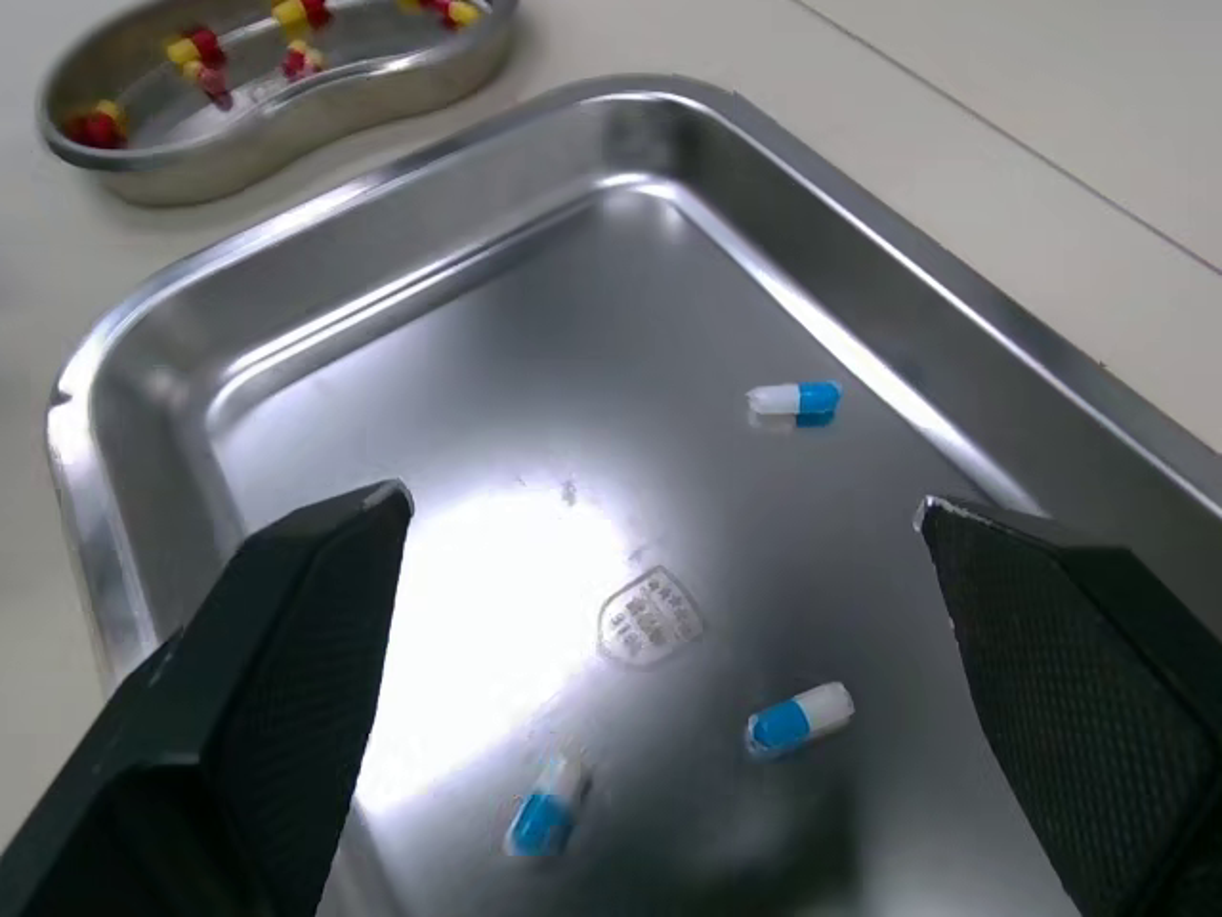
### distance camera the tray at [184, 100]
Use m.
Maybe 0.308 metres.

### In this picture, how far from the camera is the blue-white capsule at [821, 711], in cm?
That's 15.9 centimetres.

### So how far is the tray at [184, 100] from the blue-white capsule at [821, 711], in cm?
About 33.8 centimetres.

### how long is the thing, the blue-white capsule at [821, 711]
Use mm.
My estimate is 24 millimetres.

